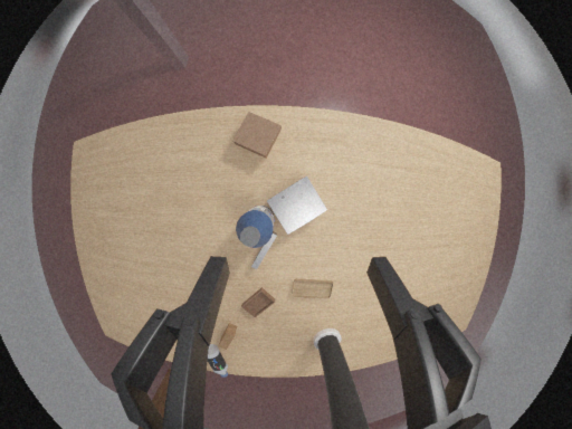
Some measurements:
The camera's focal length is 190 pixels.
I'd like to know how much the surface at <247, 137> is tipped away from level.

0 deg.

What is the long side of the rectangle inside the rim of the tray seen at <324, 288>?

106mm.

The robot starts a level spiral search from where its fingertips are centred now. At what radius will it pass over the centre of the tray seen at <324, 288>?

237mm.

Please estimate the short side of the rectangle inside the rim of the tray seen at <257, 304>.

46mm.

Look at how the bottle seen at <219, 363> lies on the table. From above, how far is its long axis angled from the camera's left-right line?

80 deg.

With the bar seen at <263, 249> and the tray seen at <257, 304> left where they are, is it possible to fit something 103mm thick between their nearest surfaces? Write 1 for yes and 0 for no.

0

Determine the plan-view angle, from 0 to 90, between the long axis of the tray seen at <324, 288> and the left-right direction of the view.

7 deg.

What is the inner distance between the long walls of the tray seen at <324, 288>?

51mm.

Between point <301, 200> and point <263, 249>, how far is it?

149mm.

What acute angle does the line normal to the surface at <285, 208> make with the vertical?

0 deg.

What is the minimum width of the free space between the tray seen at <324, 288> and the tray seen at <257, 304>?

48mm.

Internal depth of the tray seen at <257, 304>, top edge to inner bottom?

13mm.

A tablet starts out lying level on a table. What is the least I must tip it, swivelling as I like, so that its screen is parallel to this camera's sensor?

8 deg.

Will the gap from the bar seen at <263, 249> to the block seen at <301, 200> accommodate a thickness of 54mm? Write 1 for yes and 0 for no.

0

